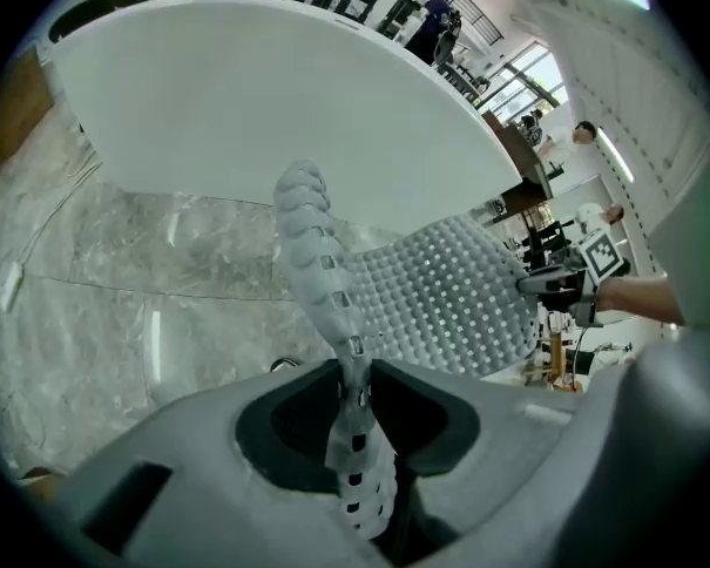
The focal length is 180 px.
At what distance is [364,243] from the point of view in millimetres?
747

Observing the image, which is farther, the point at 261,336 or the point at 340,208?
the point at 340,208

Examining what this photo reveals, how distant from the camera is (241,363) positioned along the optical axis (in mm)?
459

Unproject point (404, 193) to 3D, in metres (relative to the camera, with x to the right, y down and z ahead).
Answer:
(0.176, -0.323, 0.572)

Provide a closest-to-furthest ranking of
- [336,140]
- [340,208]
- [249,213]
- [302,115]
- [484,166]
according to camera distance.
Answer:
[302,115] < [336,140] < [484,166] < [249,213] < [340,208]

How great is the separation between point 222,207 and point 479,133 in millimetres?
815

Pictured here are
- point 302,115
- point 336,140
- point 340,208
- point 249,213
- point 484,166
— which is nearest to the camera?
point 302,115

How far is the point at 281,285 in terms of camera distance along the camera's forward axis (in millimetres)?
558

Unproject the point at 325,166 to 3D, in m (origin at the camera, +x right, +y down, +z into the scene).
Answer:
(-0.084, -0.336, 0.441)

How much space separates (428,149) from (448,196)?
258 millimetres

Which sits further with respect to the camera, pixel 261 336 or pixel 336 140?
pixel 261 336

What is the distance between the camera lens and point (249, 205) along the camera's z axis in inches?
21.55

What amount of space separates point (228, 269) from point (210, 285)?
2.94 inches

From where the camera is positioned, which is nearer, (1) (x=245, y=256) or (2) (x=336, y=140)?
(2) (x=336, y=140)

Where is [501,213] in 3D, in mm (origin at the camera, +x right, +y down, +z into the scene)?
(2029, -954, 1921)

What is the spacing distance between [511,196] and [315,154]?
7.449 feet

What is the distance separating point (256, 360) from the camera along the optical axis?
481 mm

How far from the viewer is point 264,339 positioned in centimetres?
50.4

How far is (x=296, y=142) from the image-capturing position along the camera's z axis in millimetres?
351

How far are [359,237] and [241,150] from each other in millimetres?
532

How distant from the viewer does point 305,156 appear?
1.311 feet

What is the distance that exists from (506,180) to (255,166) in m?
0.83

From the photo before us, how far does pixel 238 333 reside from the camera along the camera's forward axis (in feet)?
1.55
